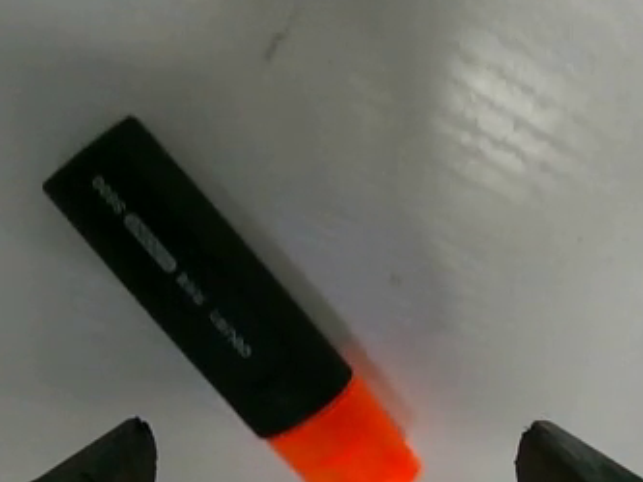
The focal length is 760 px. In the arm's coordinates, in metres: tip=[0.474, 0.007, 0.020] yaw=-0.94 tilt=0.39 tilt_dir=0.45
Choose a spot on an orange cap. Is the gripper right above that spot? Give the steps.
Orange cap: at (350, 454)
Spot straight below the gripper: (329, 386)
Error right in the image ≈ 0.004 m
Error up in the image ≈ -0.018 m
Image right, in the arm's axes = (cos(yaw), sin(yaw)) = (cos(-0.94), sin(-0.94)) = (0.590, -0.808)
Image up, in the arm's axes = (-sin(yaw), cos(yaw)) = (0.808, 0.590)
Move = error right · image right + error up · image up = 0.004 · (0.590, -0.808) + (-0.018) · (0.808, 0.590) = (-0.012, -0.014) m
Target = tip + move = (0.474, 0.007) + (-0.012, -0.014) = (0.462, -0.007) m
Length of the move = √((-0.012)² + (-0.014)²) = 0.018 m
Lined up (within 0.02 m)? 0.018 < 0.02, so yes
